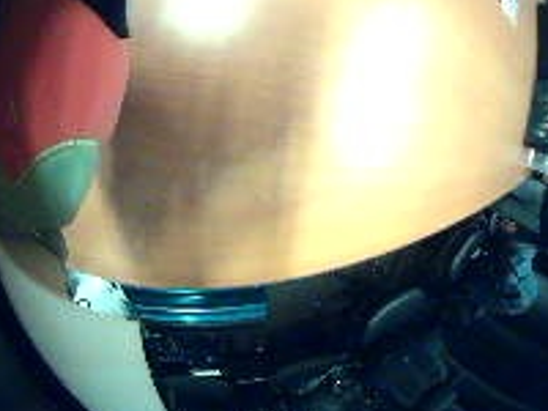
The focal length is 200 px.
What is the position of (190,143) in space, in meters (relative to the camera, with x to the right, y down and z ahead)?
(-0.079, -0.051, 0.186)

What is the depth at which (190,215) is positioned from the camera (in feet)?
0.735

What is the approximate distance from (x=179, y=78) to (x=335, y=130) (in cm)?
16.5

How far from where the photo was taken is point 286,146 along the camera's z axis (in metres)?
0.207

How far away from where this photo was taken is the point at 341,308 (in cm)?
189.4

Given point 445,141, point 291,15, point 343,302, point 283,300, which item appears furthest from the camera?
point 343,302

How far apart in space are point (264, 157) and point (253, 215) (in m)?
0.068

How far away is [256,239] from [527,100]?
1.038 metres

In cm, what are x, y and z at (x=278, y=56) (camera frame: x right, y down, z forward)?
(-0.5, -13.2, 15.6)

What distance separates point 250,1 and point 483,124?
1.719 ft

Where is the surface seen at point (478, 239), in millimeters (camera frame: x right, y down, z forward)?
(1669, 453, 1231)

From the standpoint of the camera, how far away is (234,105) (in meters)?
0.175

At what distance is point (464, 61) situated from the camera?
183 millimetres

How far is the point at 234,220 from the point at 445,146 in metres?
0.361

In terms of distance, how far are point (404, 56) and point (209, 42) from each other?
227mm

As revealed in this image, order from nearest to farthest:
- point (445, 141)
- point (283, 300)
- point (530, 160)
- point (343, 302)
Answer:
point (445, 141)
point (530, 160)
point (283, 300)
point (343, 302)

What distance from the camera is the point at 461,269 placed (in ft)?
4.417

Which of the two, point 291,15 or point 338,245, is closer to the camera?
point 291,15

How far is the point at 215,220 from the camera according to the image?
0.234 meters

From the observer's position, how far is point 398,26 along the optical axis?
14.7 cm

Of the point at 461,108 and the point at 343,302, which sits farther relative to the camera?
the point at 343,302

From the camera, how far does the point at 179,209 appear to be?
8.60 inches

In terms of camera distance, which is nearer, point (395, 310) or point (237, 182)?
point (237, 182)
